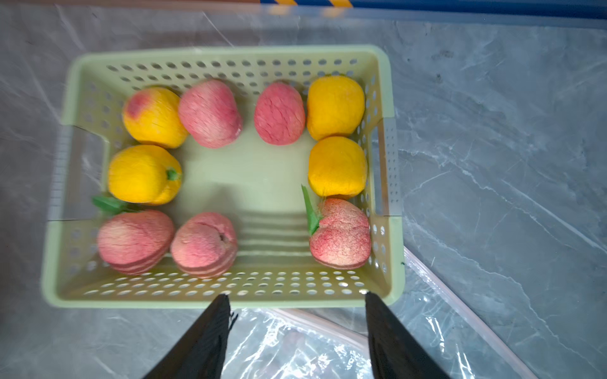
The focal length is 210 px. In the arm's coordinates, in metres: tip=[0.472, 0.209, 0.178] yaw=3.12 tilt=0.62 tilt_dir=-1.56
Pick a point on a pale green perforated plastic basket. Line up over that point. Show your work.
Pale green perforated plastic basket: at (227, 62)
Going straight down, the gripper lands at: (301, 253)
Offset right in the picture ≈ -0.074 m
Offset up in the picture ≈ 0.179 m
Picture right, in the arm's axes = (cos(yaw), sin(yaw)) = (cos(3.12), sin(3.12)) = (-1.000, 0.022)
Picture up, in the arm's axes = (-sin(yaw), cos(yaw)) = (-0.022, -1.000)
Move = offset right × picture right + offset up × picture up = -0.074 × (-1.000, 0.022) + 0.179 × (-0.022, -1.000) = (0.070, -0.181) m
New position = tip + move = (0.472, 0.209) + (0.070, -0.181) = (0.542, 0.028) m
Length of the move = √(0.070² + (-0.181)²) = 0.194 m
Already lined up (within 0.02 m)? 0.194 ≥ 0.02, so no
